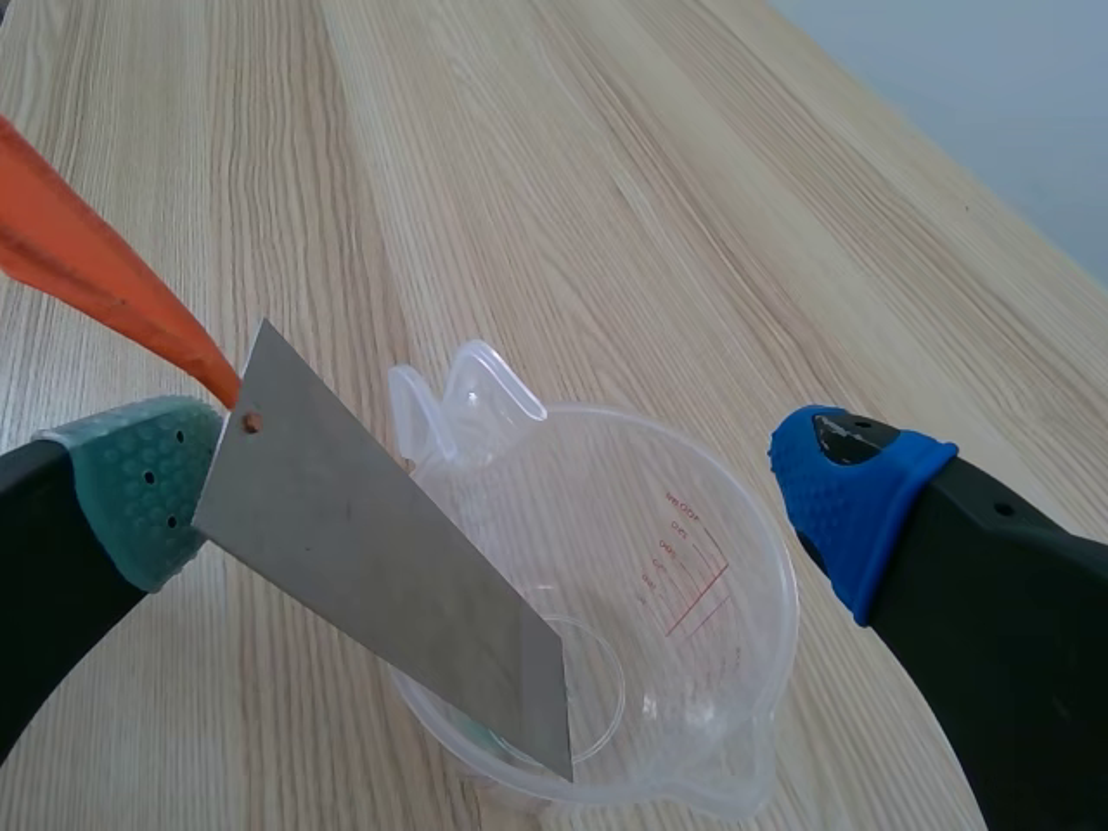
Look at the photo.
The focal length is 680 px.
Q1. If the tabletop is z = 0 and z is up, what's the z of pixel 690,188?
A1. 0.0 in.

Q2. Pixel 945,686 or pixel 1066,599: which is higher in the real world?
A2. Pixel 1066,599.

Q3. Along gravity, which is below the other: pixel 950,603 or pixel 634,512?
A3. Pixel 634,512.

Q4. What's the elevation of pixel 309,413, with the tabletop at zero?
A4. 4.8 in.

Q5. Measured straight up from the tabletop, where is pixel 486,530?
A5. 2.1 in.

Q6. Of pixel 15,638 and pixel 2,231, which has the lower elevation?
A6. Pixel 15,638.

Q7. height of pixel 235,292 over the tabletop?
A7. 0.0 in.

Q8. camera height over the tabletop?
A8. 8.7 in.

